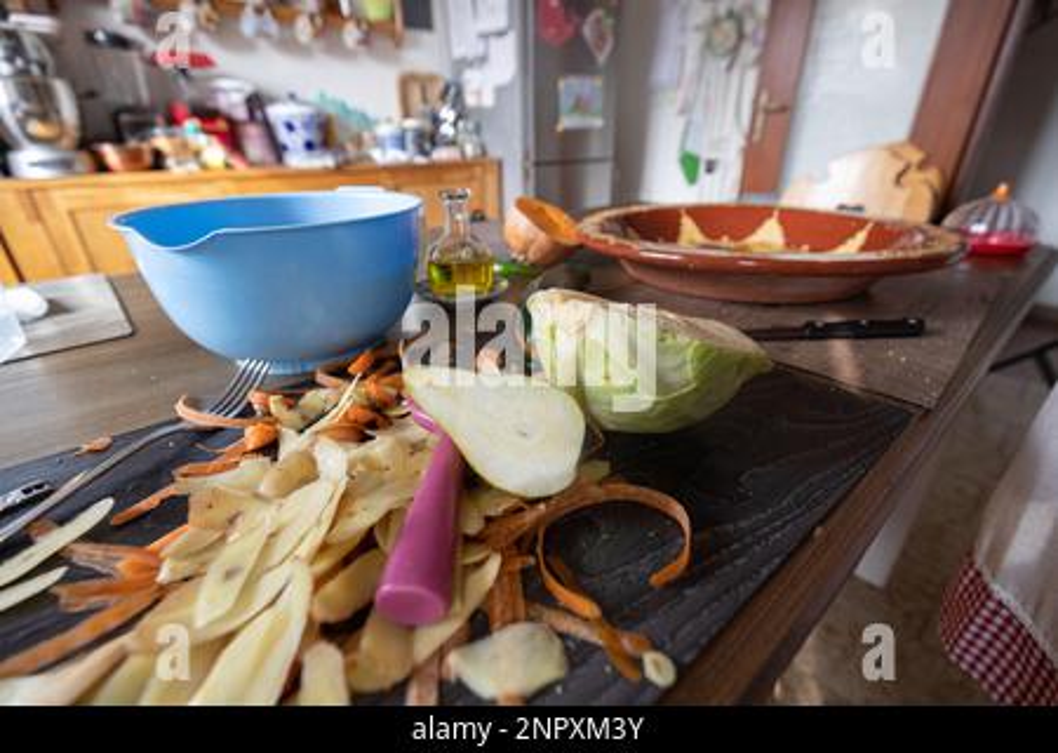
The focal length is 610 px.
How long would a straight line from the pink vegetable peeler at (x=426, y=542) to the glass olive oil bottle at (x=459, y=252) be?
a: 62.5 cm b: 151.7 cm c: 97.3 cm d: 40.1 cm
d: 40.1 cm

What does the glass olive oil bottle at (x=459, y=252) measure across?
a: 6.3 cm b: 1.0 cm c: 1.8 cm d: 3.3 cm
a: 6.3 cm

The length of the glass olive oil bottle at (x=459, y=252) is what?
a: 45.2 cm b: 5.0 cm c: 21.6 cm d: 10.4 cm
d: 10.4 cm

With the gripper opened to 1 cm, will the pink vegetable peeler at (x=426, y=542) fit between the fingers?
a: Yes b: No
b: No

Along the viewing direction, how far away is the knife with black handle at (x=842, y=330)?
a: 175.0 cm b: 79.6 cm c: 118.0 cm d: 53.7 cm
d: 53.7 cm

